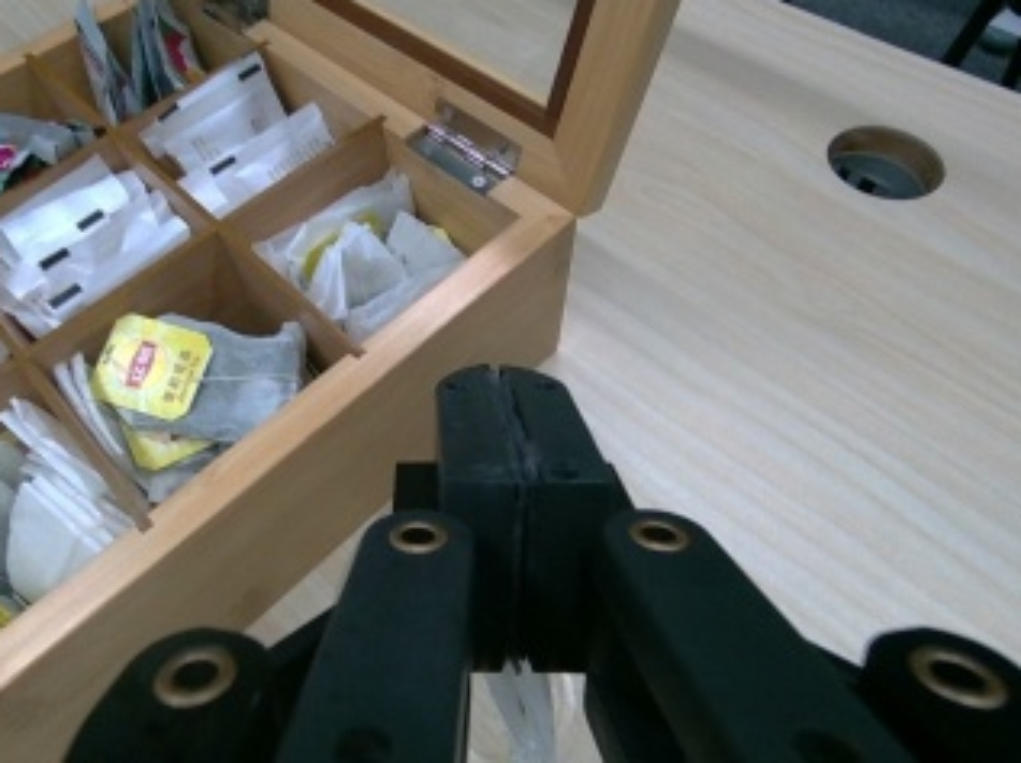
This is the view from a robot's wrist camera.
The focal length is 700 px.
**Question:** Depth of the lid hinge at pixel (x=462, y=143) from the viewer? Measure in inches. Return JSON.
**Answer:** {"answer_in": 9.3}

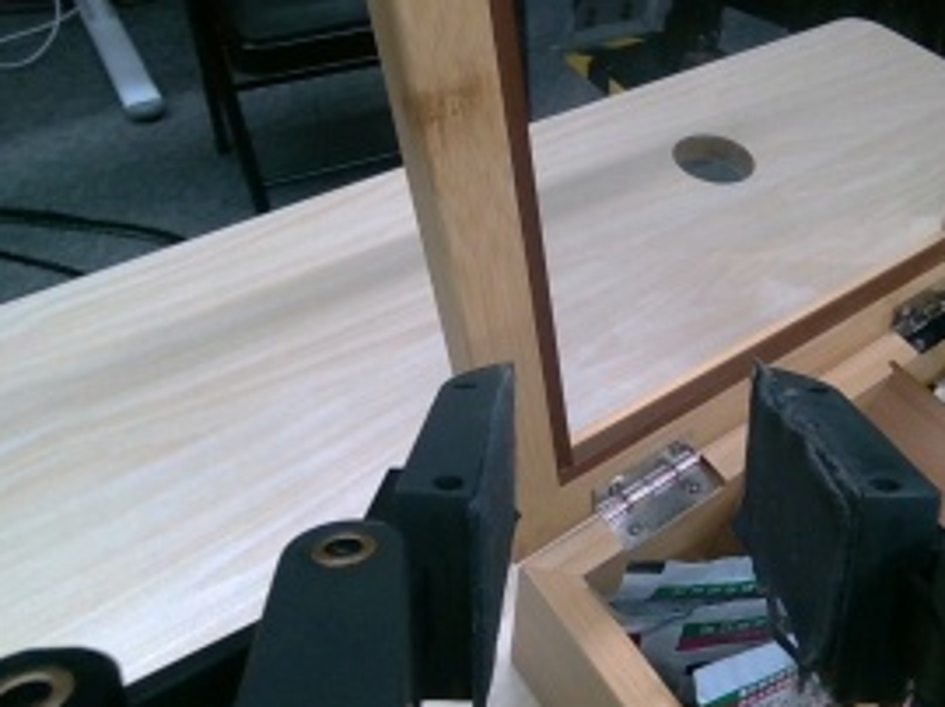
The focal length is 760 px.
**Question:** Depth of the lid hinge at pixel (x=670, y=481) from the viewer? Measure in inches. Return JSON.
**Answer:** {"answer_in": 8.8}

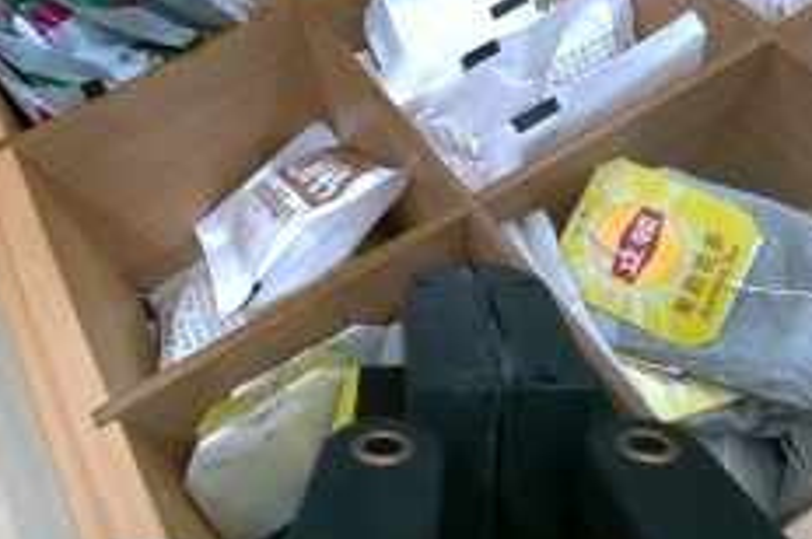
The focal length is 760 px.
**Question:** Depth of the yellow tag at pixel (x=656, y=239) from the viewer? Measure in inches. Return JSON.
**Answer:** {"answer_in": 5.4}

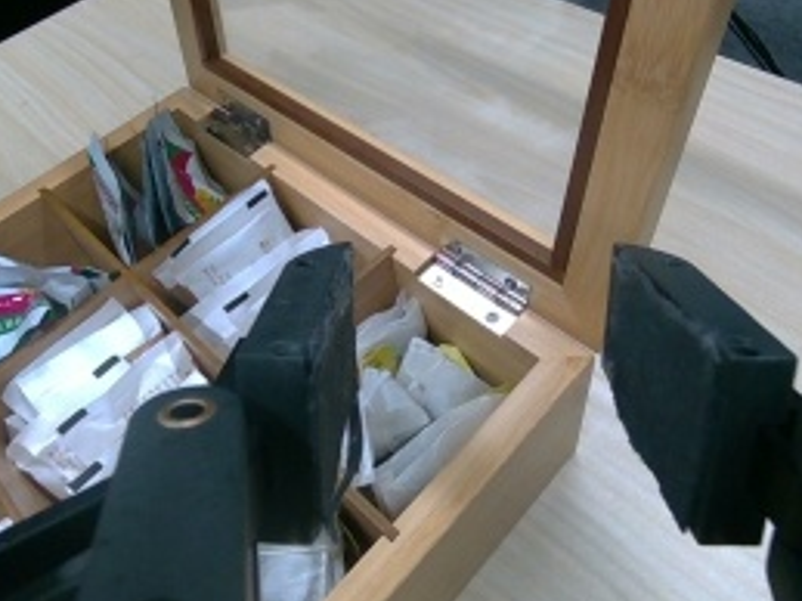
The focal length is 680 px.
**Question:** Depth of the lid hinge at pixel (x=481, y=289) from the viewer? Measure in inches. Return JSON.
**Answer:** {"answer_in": 9.1}

